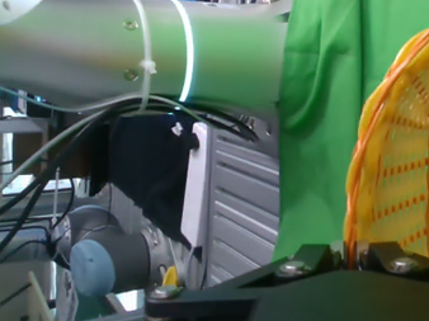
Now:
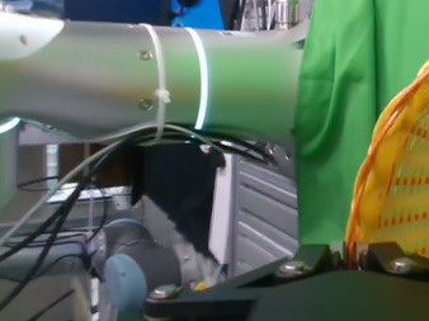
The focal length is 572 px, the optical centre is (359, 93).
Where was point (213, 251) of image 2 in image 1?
[185, 234]
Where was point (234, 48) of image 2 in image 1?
[219, 20]
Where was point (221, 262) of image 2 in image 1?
[193, 244]
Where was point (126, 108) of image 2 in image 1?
[110, 78]
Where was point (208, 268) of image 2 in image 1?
[179, 252]
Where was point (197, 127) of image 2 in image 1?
[182, 99]
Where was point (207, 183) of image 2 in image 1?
[179, 165]
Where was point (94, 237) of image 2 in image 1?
[59, 224]
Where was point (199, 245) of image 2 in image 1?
[169, 230]
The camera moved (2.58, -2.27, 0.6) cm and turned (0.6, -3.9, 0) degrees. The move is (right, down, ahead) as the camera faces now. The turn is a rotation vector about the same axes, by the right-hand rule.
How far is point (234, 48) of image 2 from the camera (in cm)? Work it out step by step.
Match in image 1: (219, 20)
Lens distortion: small
With the camera's turn undone = (219, 20) rotated by (-0.6, 3.9, 0) degrees = (260, 27)
Parallax in x = 260 − 234 = 26 px
Pixels from centre = 260 − 359 = -99 px
Depth = (focal length × move right − pixels from centre × move ahead) / parallax = (572 × 2.58 − (-99) × 0.6) / 26 = (1475.76 − (-59.4)) / 26 = 1535.16 / 26 = 59.0 cm
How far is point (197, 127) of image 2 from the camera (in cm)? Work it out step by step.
Match in image 1: (182, 99)
Lens distortion: small
With the camera's turn undone = (182, 99) rotated by (-0.6, 3.9, 0) degrees = (224, 105)
Parallax in x = 224 − 197 = 27 px
Pixels from centre = 224 − 359 = -135 px
Depth = (focal length × move right − pixels from centre × move ahead) / parallax = (572 × 2.58 − (-135) × 0.6) / 27 = (1475.76 − (-81)) / 27 = 1556.76 / 27 = 57.7 cm
